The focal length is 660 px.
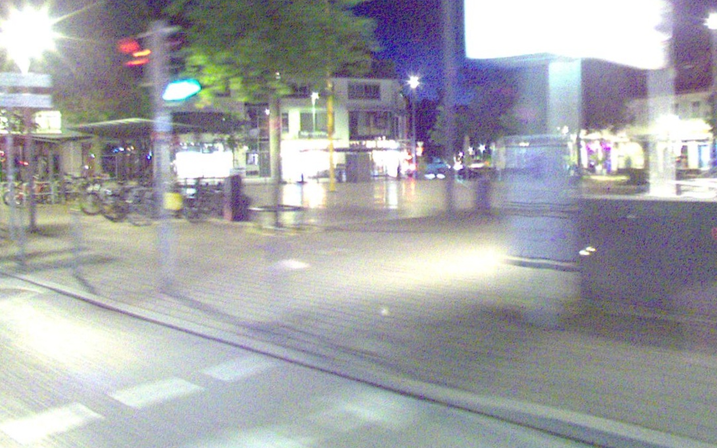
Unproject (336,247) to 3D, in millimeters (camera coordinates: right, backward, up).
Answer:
(-393, -11784, -386)

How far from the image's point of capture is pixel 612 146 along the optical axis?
5749 cm

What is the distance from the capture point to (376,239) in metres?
12.8

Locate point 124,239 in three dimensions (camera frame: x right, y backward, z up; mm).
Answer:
(-4684, -13366, -295)

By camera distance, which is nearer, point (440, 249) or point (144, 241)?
point (440, 249)

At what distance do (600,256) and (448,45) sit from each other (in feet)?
39.0

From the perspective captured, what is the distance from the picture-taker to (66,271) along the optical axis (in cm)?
996

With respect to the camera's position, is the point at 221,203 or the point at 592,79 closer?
the point at 221,203

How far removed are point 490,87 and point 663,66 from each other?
4899 centimetres

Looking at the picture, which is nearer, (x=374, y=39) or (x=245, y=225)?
(x=374, y=39)

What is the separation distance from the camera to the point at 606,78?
44024mm

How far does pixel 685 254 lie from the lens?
5711mm

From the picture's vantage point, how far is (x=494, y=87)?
56.5 meters

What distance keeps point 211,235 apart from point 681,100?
46273 millimetres

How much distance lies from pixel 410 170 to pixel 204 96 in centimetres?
2157

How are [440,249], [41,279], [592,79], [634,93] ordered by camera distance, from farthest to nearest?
[634,93]
[592,79]
[440,249]
[41,279]

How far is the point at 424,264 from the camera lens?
953cm

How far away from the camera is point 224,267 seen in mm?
9826

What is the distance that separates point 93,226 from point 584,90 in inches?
1462

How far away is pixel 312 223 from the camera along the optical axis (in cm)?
1623

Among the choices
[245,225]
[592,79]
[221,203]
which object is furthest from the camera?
[592,79]

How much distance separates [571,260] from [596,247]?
10.2 inches

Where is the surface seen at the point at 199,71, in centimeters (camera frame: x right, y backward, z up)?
(-1544, -6353, 1451)
